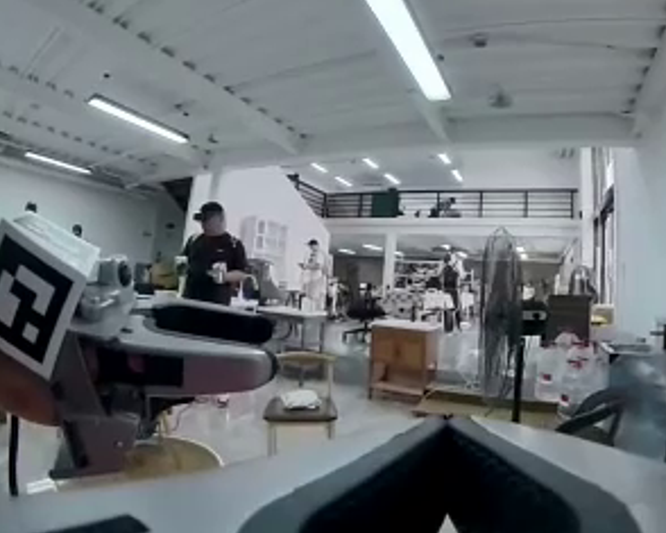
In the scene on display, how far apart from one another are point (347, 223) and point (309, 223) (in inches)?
26.53

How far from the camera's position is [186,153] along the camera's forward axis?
17.346ft

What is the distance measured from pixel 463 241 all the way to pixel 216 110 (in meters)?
3.401

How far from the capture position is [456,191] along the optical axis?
428.0cm

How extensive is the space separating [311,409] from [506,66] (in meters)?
2.884

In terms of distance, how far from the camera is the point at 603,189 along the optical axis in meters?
3.496

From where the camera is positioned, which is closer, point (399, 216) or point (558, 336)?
point (558, 336)

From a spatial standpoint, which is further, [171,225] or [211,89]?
[171,225]

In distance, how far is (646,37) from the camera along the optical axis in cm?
140.9

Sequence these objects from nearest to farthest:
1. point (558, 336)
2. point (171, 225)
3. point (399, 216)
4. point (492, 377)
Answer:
point (492, 377) < point (558, 336) < point (399, 216) < point (171, 225)

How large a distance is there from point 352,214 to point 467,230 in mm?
1645

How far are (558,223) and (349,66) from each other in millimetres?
3215

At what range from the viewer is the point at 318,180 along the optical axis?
500.3 centimetres

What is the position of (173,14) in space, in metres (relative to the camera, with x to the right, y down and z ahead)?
(-1.381, -1.886, 2.371)

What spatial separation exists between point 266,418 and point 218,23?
279.7 centimetres

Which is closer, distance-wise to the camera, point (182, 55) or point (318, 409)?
point (318, 409)

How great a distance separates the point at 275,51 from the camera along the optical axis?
2.742 metres

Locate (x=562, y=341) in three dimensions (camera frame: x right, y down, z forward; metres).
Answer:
(2.108, 0.752, 2.687)

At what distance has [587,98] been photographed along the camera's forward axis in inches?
92.83

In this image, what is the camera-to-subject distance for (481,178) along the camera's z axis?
13.774 ft

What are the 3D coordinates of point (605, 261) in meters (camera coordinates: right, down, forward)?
(3.519, -0.028, 3.516)

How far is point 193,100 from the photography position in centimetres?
383.1

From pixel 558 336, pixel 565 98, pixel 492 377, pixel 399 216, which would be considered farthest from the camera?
pixel 399 216
